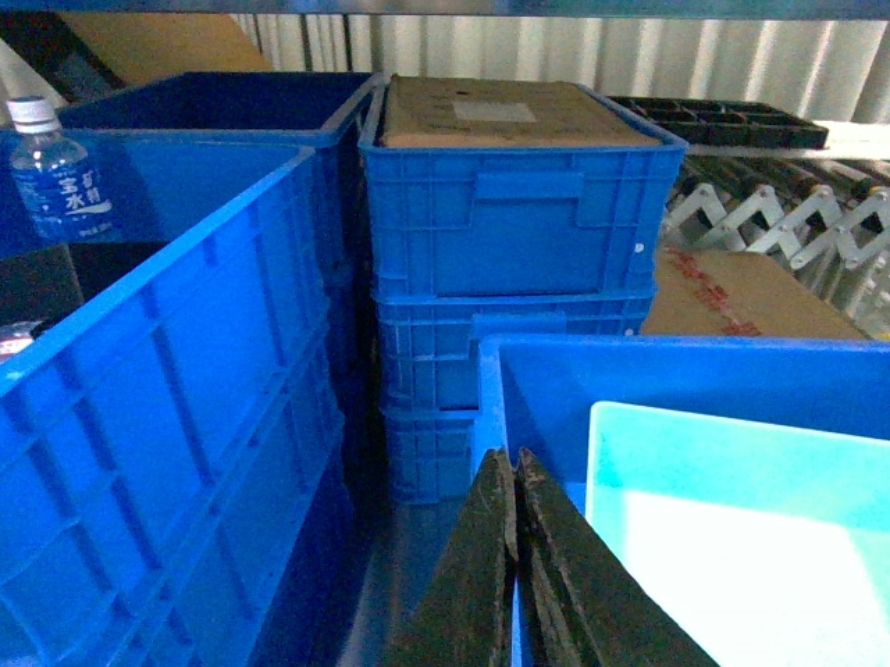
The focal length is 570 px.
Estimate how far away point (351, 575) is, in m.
0.705
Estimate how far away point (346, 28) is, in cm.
137.4
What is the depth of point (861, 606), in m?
0.458
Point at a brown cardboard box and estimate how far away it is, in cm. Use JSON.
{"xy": [431, 111], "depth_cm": 67.2}
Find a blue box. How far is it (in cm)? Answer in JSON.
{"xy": [467, 221], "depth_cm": 56.6}
